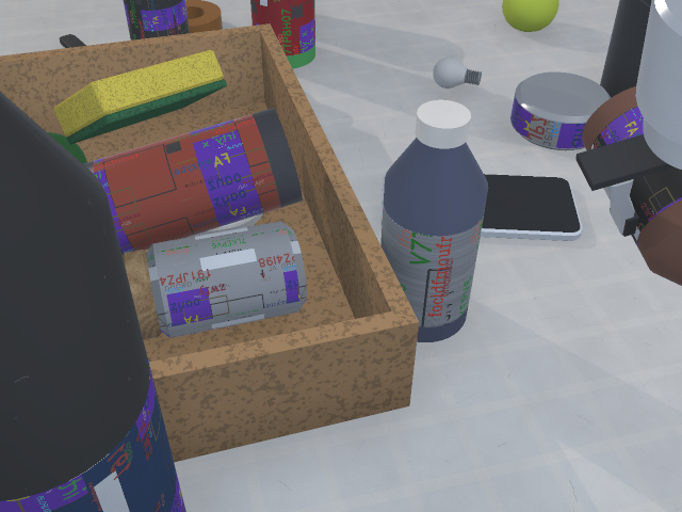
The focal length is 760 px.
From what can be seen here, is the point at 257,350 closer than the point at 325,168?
Yes

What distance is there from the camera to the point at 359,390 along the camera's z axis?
1.441 ft

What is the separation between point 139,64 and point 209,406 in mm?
369

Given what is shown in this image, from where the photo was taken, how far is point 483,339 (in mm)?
505

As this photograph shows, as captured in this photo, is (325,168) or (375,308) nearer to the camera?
(375,308)

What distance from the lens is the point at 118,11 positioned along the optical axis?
874mm

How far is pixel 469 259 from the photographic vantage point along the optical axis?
465 mm

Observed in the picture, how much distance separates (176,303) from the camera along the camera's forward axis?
46.1 centimetres

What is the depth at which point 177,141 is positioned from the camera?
19.14 inches

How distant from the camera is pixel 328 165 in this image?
1.711 ft

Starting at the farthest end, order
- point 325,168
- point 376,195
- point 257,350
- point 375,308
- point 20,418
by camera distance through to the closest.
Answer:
1. point 376,195
2. point 325,168
3. point 375,308
4. point 257,350
5. point 20,418

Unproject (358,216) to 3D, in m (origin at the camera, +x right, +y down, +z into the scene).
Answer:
(0.011, -0.025, 0.481)

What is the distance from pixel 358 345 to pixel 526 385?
129mm

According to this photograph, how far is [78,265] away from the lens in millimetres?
213

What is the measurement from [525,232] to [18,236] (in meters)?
0.438

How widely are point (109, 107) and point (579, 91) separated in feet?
1.328

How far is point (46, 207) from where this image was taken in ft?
0.678

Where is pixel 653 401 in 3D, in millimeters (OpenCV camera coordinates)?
(193, 90, 468)

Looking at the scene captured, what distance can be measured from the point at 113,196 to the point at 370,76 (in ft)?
1.221

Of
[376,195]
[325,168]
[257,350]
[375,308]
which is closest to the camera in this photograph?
[257,350]

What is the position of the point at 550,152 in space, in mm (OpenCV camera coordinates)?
(184, -91, 668)

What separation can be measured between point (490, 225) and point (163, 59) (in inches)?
12.58

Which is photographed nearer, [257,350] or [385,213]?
[257,350]
